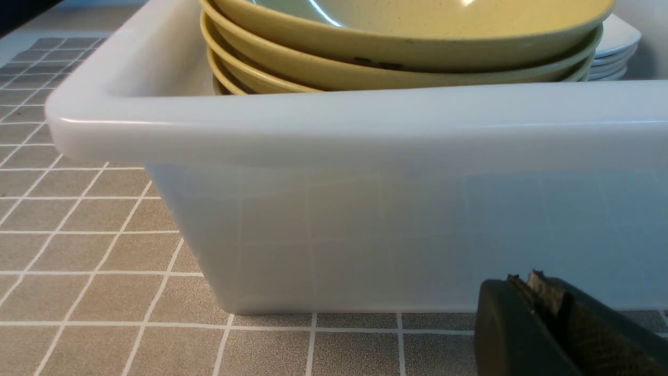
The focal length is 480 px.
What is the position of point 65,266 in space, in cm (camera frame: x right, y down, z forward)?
(-16.7, 4.9, 30.2)

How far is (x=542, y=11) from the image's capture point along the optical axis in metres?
0.256

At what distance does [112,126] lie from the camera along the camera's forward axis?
0.148 m

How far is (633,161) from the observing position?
0.456 ft

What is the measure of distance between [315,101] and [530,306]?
8.7cm

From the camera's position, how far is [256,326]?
0.850 ft

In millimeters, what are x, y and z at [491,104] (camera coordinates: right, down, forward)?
(47, -25, 146)

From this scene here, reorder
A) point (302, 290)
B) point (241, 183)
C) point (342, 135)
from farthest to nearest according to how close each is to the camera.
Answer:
point (302, 290) → point (241, 183) → point (342, 135)

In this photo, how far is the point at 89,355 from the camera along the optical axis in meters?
0.256

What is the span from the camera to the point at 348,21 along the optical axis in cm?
30.7

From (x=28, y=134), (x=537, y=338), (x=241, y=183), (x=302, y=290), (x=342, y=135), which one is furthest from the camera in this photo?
(x=28, y=134)

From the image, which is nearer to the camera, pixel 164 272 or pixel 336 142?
pixel 336 142

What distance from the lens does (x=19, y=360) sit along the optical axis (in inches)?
10.10

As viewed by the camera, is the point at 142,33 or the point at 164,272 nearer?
the point at 142,33

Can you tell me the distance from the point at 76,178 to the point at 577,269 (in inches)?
13.79

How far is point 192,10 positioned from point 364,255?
0.463ft

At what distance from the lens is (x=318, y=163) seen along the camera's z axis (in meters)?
0.145

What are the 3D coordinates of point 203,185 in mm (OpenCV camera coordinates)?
(-49, -1, 182)

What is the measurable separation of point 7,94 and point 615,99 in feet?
1.856

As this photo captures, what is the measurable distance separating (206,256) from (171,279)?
83 millimetres

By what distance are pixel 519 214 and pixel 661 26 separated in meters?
0.317

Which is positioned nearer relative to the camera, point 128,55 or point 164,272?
point 128,55

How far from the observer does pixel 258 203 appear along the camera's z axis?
18.9 cm
